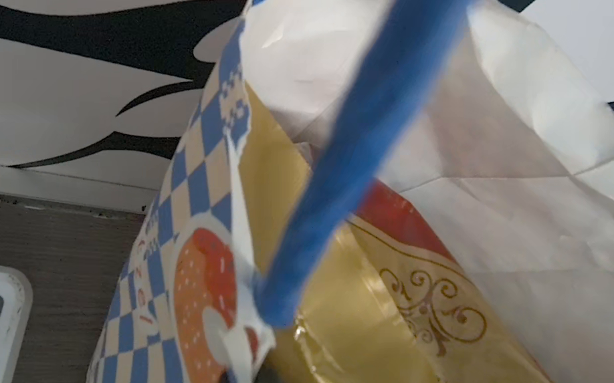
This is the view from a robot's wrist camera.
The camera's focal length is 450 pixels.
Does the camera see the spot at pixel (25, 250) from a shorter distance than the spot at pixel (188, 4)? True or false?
false
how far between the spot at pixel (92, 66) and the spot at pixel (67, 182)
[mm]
I'd say 128 mm.
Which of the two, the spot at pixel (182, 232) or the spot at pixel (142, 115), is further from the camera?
The spot at pixel (142, 115) sits farther back.
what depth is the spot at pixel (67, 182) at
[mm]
It's 329 mm away.
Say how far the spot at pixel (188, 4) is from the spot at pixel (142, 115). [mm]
Approximately 98 mm.
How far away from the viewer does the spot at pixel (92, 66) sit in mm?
Somewhere near 236 mm.
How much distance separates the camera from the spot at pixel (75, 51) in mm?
225 mm or so.
